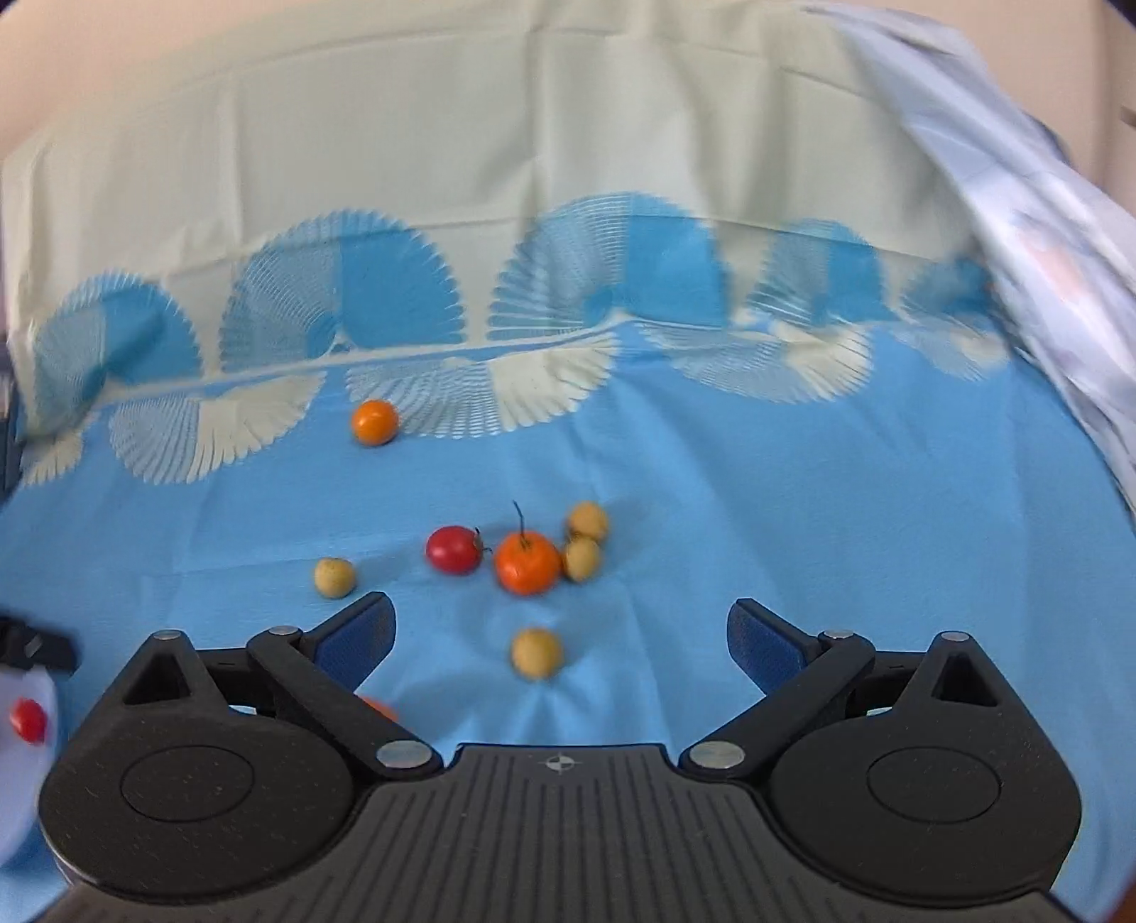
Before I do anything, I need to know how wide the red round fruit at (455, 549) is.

About 3.4 cm.

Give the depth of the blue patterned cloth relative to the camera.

About 39.5 cm.

